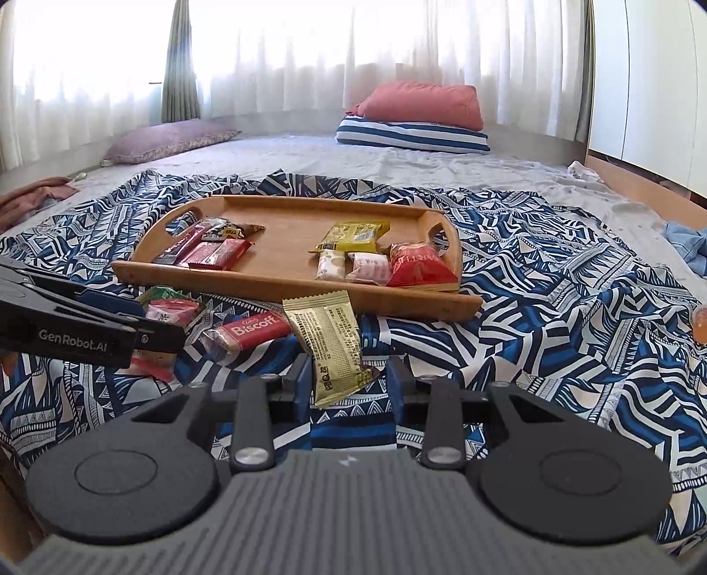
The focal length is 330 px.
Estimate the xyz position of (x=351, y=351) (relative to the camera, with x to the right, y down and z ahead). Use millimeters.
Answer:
(1, 33, 155)

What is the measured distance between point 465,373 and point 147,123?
1.943m

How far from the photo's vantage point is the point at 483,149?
122.4 cm

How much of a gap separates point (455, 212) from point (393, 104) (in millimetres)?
956

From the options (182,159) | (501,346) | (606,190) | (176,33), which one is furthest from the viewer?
(176,33)

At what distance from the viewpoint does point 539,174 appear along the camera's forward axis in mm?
964

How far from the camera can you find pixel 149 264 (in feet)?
0.971

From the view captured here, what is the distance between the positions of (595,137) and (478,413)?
1.687 meters

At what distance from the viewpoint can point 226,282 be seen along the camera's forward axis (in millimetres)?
284

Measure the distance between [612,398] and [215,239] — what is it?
420 millimetres

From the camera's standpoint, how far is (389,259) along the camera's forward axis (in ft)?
1.062

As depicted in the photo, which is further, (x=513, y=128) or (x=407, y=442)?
(x=513, y=128)

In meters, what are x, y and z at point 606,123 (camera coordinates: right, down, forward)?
(1.135, -0.698, 0.997)

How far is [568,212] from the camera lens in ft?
1.961

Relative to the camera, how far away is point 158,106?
4.805 feet

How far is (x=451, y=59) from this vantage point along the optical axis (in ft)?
4.423

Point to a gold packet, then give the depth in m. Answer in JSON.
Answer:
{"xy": [332, 341], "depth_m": 0.157}

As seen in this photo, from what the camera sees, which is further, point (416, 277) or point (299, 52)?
point (299, 52)
